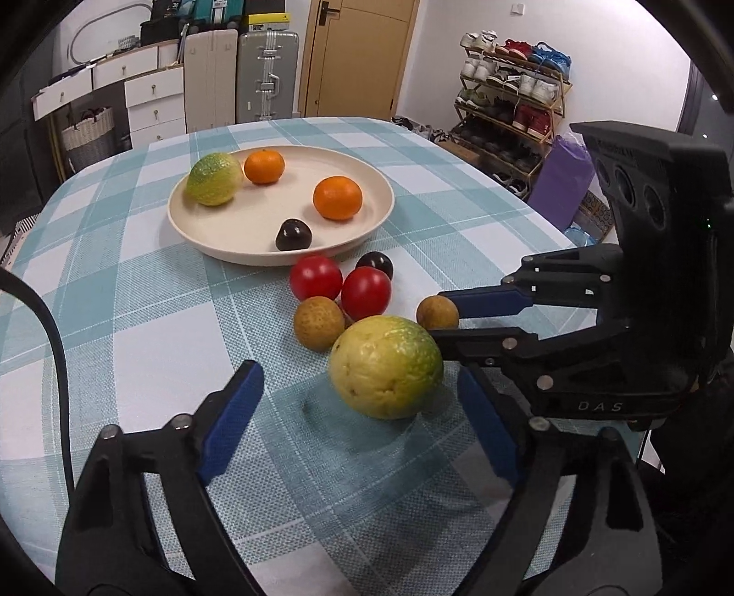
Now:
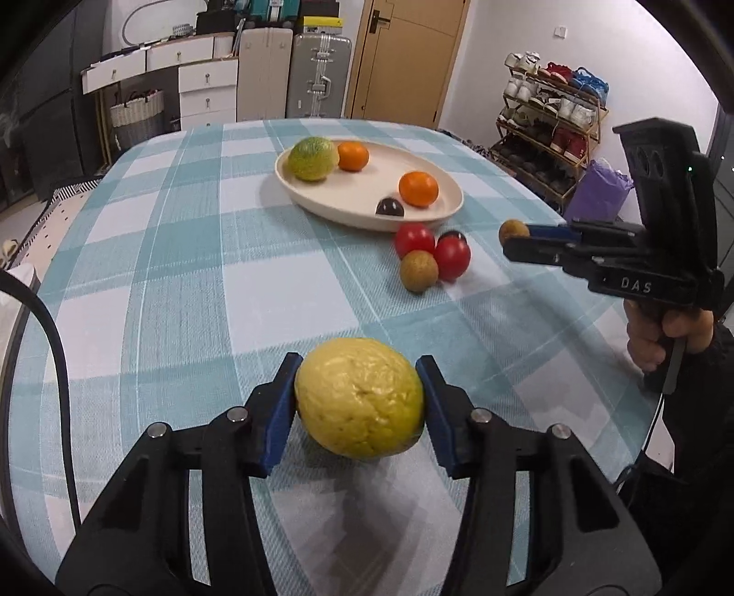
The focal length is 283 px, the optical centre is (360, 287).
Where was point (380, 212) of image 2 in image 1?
[279, 242]
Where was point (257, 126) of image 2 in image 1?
[182, 142]
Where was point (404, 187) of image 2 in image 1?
[319, 200]
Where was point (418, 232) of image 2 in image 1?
[317, 268]
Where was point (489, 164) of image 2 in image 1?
[441, 151]
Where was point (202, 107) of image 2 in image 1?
[150, 119]
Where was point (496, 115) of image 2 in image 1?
[453, 97]
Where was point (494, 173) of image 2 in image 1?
[446, 162]
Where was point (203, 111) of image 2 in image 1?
[152, 123]
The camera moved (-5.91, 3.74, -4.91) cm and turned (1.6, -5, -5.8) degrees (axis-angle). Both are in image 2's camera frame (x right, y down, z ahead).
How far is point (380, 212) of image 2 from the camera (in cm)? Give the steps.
Same point in image 1: (279, 242)
Lens distortion: small
Corrected for the turn = (279, 242) rotated by (-1.6, 5, 5.8) degrees = (310, 244)
Shift in x = 310 - 380 = -70 px
Pixels from centre = 310 - 360 = -50 px
Depth = (focal length * move right - pixels from centre * move ahead) / shift = (283 * (-5.91) - (-50) * (-4.91)) / (-70) = (-1672.53 - 245.5) / (-70) = -1918.03 / (-70) = 27.4 cm
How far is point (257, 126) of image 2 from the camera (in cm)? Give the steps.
Same point in image 1: (182, 142)
Lens distortion: too large to triangulate
Depth ≈ 48.0 cm
